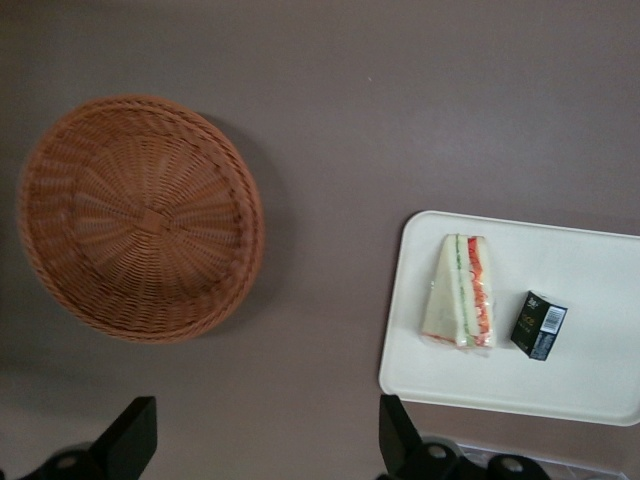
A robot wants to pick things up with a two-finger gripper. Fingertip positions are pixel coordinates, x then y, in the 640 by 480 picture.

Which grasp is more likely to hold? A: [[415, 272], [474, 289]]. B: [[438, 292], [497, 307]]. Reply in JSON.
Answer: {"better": "B", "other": "finger_hits_object"}

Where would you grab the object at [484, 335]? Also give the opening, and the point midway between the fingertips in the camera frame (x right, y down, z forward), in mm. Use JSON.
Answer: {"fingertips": [[439, 303], [496, 326]], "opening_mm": 81, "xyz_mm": [189, 90, 502]}

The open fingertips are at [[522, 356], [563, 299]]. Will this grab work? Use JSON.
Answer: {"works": true}

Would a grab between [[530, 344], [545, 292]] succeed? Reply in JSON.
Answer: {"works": false, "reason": "finger_hits_object"}

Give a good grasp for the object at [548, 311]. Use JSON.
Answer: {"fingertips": [[518, 354], [556, 295]]}

